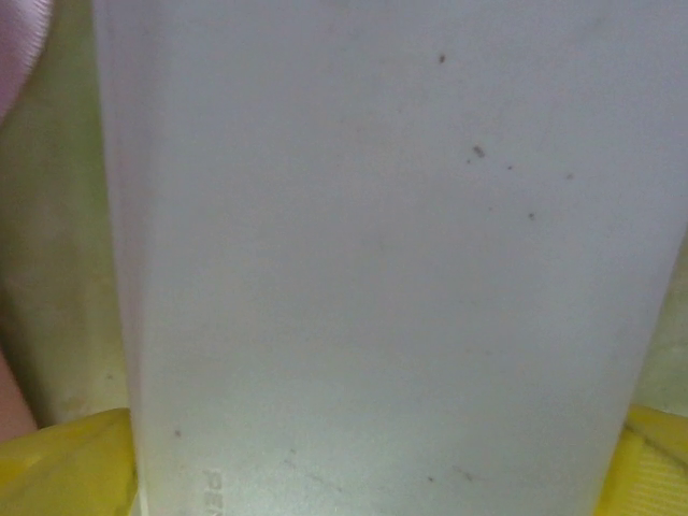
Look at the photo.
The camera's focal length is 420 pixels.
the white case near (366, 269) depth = 69 mm
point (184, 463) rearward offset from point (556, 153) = 22 mm
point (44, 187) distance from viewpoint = 101 mm
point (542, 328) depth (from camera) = 69 mm
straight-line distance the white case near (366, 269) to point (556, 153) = 34 mm
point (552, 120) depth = 61 mm
